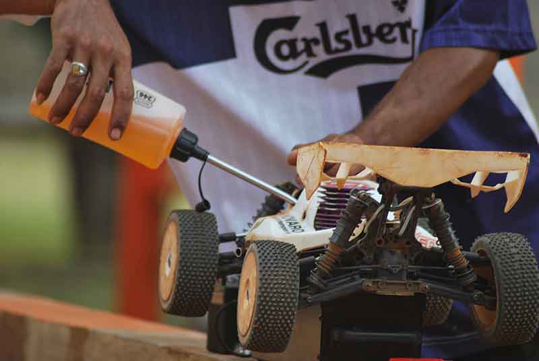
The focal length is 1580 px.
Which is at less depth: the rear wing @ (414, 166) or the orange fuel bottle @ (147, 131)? rear wing
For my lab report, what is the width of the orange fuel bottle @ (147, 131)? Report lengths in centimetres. 6.6
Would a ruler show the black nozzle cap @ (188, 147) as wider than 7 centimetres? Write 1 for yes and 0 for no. 0
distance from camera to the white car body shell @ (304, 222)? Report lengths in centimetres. 141.1
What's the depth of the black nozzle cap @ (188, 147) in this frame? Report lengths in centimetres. 152.0
